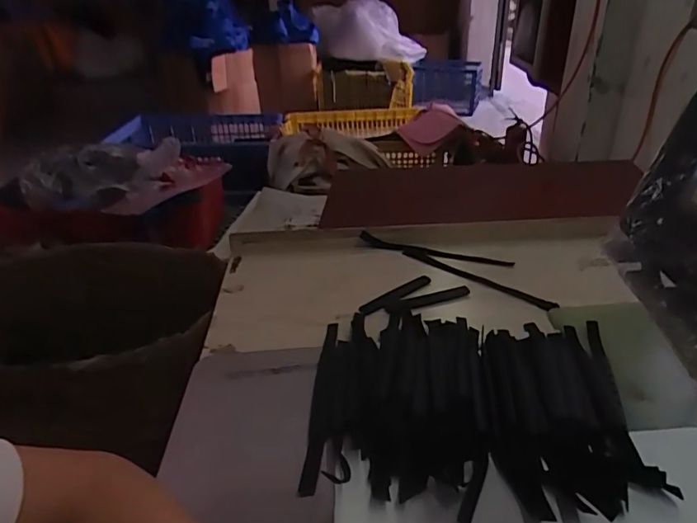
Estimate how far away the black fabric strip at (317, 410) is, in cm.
50.9
